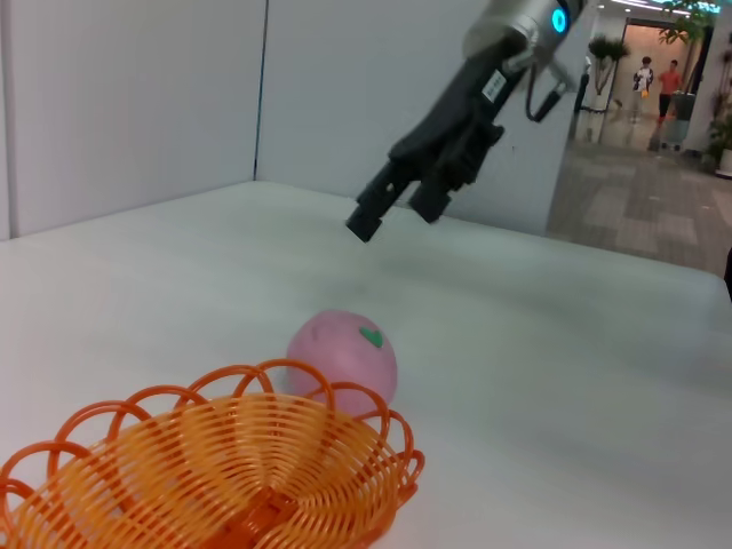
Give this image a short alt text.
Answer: Robot gripper above a pink round object beside an orange basket on a white table.
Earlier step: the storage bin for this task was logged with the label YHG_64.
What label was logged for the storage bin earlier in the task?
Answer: YHG_64
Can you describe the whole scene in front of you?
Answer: An orange woven basket with a looped rim sits at the front of a white table, with a pink round object just behind it. A robot arm with a black gripper hangs above the table, and pale panels stand behind it. On the right, a hallway with plants and two people can be seen in the distance.
Depth reading at the grey wall near (138, 103)?
Answer: 25.7 inches
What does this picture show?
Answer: A robot arm with a black gripper reaches over a white table that holds a pink round object with a green leaf-like mark and an orange woven basket.
